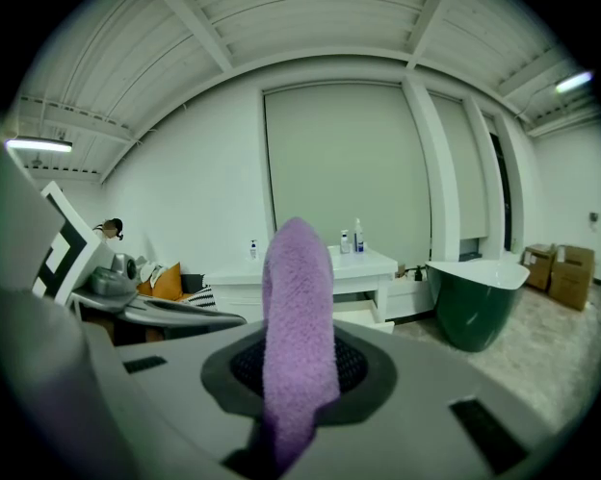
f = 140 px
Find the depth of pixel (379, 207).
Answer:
Somewhere near 120.6 cm.
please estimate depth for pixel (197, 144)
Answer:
The camera is 118.2 cm from pixel (197, 144).
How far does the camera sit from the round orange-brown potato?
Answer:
This photo doesn't show any round orange-brown potato.
